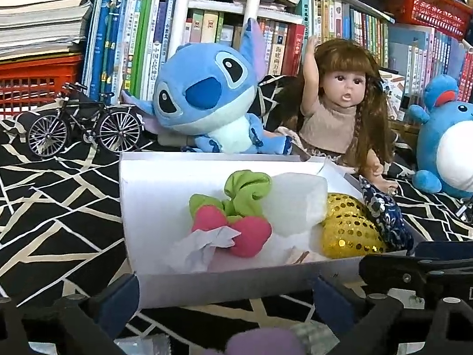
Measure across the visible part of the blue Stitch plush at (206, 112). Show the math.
Physical size ≈ 15.9 cm
Edges: (187, 43), (217, 152)
Apparent size = √((217 − 187)² + (152 − 43)²) = 113 px
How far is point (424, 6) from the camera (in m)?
0.581
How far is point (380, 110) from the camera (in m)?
0.493
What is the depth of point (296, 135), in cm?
55.3
